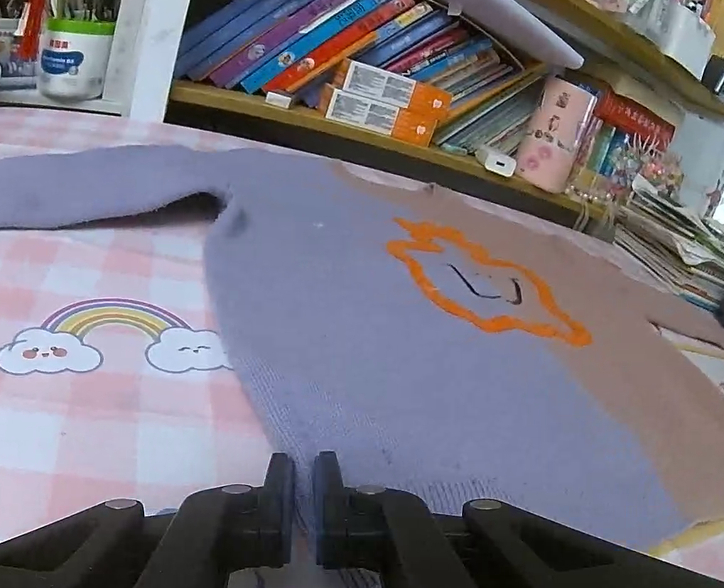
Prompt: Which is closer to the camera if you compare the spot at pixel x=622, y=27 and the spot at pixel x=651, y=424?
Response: the spot at pixel x=651, y=424

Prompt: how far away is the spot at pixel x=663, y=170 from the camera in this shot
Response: 83.1 centimeters

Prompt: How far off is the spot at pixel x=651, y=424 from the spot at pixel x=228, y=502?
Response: 26.0 centimeters

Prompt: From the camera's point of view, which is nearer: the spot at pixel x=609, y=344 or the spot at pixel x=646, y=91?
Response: the spot at pixel x=609, y=344

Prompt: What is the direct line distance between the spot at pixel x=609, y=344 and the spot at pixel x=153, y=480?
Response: 32.8 centimeters

